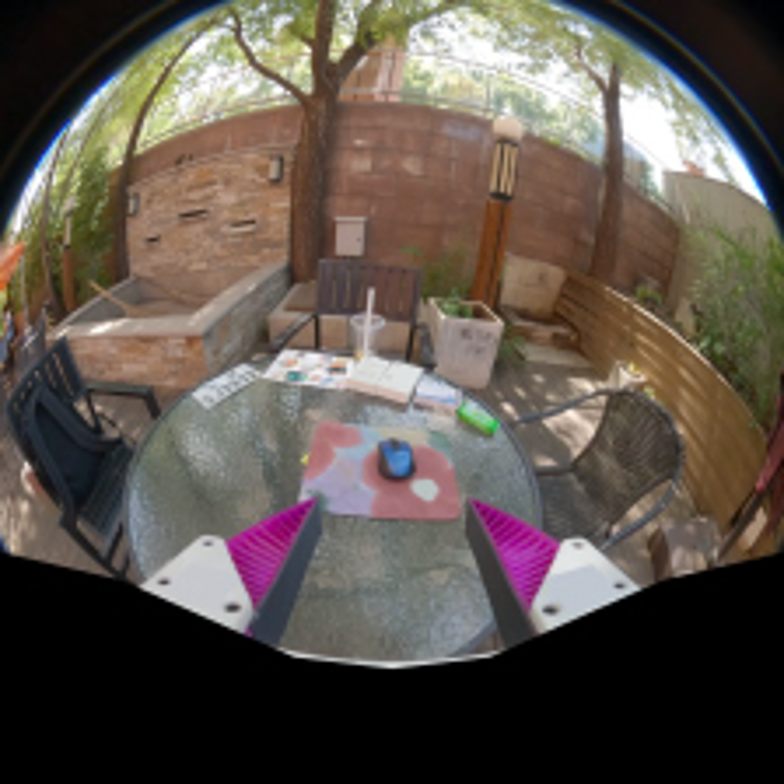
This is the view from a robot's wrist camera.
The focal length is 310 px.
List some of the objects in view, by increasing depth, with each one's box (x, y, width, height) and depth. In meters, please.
colorful mouse pad: [301, 420, 161, 102]; 0.491 m
blue computer mouse: [378, 438, 38, 42]; 0.492 m
green box: [458, 399, 39, 35]; 0.634 m
open book: [346, 357, 78, 45]; 0.699 m
gray wicker chair: [511, 388, 175, 162]; 0.736 m
plastic cup with straw: [350, 287, 35, 73]; 0.740 m
black chair: [270, 259, 164, 109]; 1.324 m
white planter: [427, 298, 77, 90]; 1.924 m
wooden lamp post: [469, 116, 56, 192]; 2.137 m

